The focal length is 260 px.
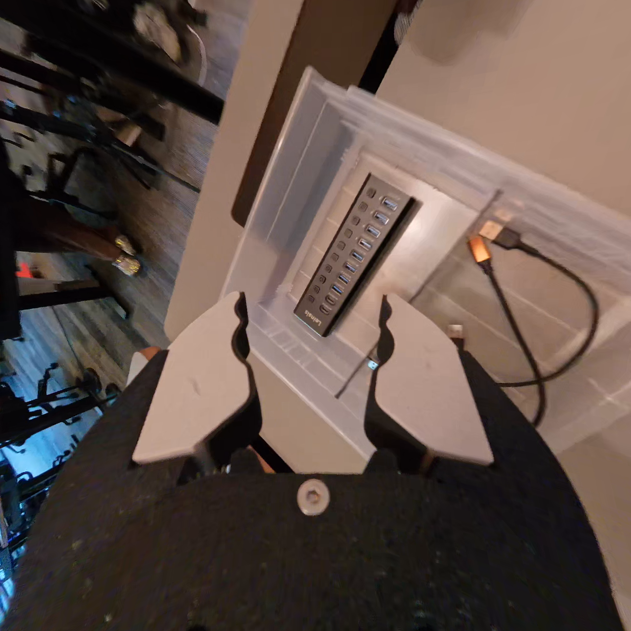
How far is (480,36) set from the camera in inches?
8.04

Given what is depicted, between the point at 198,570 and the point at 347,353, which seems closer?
the point at 198,570

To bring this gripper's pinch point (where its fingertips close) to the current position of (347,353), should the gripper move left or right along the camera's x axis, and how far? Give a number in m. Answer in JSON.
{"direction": "right", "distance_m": 0.038}

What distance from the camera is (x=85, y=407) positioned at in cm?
237.1

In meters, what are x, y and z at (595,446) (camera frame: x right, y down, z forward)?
(0.238, 0.111, 0.225)

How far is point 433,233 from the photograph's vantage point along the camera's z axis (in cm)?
24.8

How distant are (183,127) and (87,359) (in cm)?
223.3

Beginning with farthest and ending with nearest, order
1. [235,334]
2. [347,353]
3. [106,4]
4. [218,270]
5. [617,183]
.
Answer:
[106,4] → [218,270] → [347,353] → [617,183] → [235,334]

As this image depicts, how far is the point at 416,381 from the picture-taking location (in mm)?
77

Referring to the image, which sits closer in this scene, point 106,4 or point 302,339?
point 302,339

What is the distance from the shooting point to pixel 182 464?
0.190 ft

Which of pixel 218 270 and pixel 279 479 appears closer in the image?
pixel 279 479

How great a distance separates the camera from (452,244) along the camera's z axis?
24.2 centimetres

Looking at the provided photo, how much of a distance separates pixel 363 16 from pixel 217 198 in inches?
9.65

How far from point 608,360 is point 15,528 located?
449.0 cm

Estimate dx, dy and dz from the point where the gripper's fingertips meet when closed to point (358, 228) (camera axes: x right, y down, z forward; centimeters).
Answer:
(4.2, -7.3, 11.2)

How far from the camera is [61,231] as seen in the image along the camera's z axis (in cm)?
140.0

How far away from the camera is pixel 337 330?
0.319 meters

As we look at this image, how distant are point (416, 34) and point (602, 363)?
0.994ft

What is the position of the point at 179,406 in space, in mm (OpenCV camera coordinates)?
(-36, 24, 70)

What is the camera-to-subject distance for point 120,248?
1.598 m

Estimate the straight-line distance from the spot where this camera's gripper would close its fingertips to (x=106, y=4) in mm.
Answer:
1854

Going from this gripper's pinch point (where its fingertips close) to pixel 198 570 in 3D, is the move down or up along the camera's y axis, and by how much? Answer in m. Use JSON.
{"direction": "down", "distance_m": 0.050}

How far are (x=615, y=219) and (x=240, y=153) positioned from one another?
0.350 meters

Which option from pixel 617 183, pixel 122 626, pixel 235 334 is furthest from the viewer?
pixel 617 183

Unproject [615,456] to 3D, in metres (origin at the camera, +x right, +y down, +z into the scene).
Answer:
(0.249, 0.117, 0.220)

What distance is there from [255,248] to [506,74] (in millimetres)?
239
